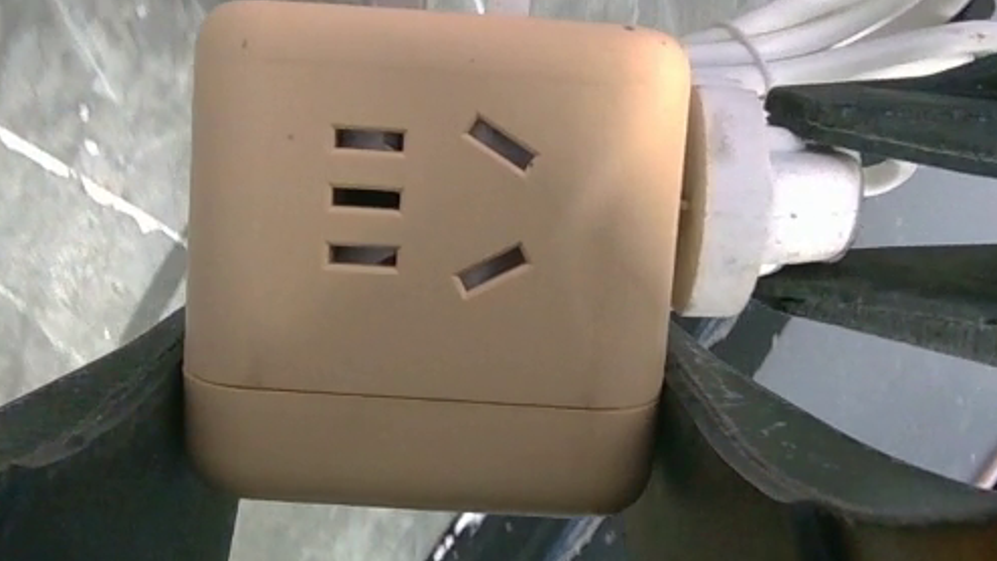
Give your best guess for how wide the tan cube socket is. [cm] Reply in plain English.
Approximately 5.2 cm.
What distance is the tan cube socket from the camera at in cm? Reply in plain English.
Looks like 9.1 cm.
